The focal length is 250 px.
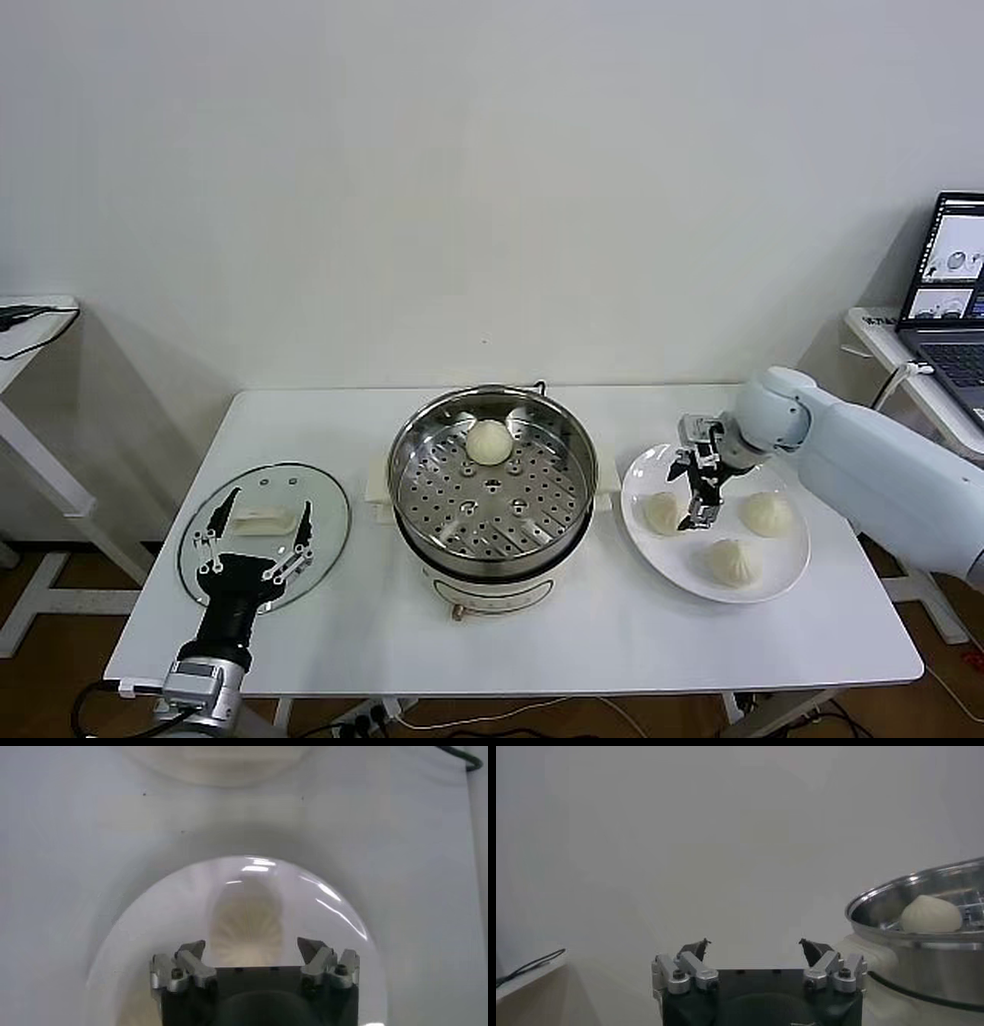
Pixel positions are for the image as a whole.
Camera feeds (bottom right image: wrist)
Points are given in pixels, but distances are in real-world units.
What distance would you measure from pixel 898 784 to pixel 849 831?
6.17 inches

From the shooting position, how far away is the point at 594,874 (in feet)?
2.058

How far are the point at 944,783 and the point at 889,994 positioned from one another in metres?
0.577

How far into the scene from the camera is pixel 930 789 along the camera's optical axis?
1.949 feet

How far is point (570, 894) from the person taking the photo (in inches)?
25.04

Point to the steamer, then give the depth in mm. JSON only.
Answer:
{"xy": [923, 944], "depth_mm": 236}

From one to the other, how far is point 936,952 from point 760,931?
0.433 metres

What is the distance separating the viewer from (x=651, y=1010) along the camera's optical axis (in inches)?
26.65

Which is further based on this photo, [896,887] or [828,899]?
[828,899]

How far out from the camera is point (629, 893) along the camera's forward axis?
0.631 meters

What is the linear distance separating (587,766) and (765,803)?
0.433 metres

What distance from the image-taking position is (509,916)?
0.651 m

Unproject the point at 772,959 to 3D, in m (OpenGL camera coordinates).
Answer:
(0.083, -0.190, -0.650)

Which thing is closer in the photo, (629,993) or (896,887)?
(896,887)

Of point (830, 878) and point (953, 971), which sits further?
point (830, 878)

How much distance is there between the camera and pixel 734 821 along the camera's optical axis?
602 mm

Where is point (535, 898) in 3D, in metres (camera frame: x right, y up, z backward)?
(-0.530, -0.030, -0.641)

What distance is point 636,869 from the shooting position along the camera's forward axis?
0.622 meters
